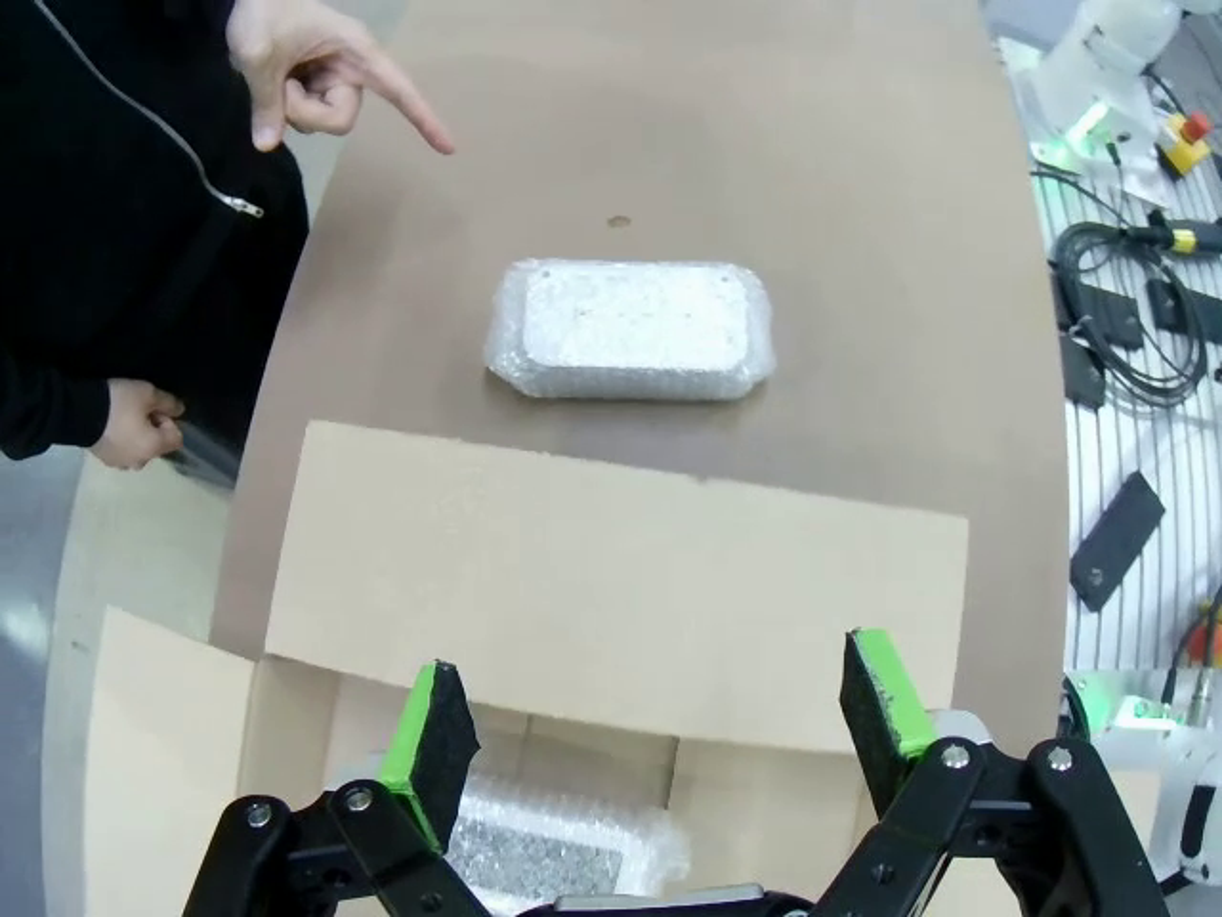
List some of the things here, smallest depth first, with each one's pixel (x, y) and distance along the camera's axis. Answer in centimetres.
open cardboard box: [627, 637], 30.7 cm
bubble wrapped package: [518, 849], 33.4 cm
bubble wrapped package: [560, 327], 40.6 cm
black rectangular plate: [1104, 556], 54.6 cm
black rectangular plate: [1083, 375], 59.2 cm
black rectangular plate: [1117, 318], 60.9 cm
coiled black cable: [1083, 245], 63.8 cm

